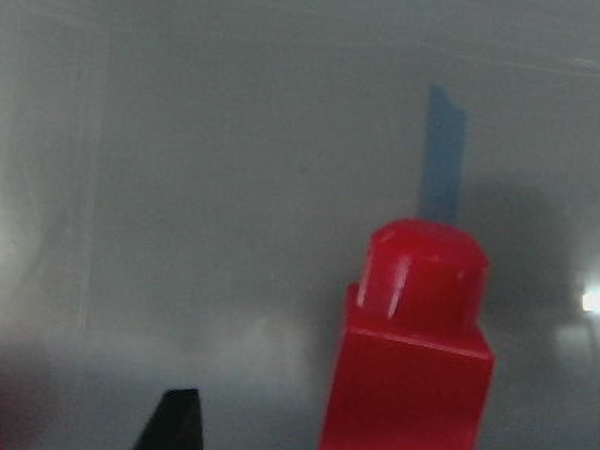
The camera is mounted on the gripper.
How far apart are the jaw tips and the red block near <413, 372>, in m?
About 0.026 m from the red block near <413, 372>.

